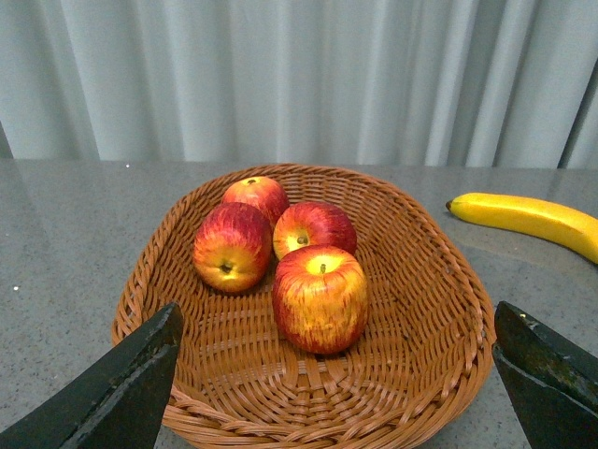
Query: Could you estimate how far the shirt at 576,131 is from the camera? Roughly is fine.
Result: Can't see any shirt
Query: distance between the big yellow-red apple at 320,297 and the surface at 102,55? Roughly is fine.
Result: 55 centimetres
Query: So how far away from us is the surface at 249,223 in this picture? Roughly is fine.
Result: 30 centimetres
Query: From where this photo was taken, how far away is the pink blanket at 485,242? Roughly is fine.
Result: No pink blanket visible
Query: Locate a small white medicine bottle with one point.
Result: No small white medicine bottle in view
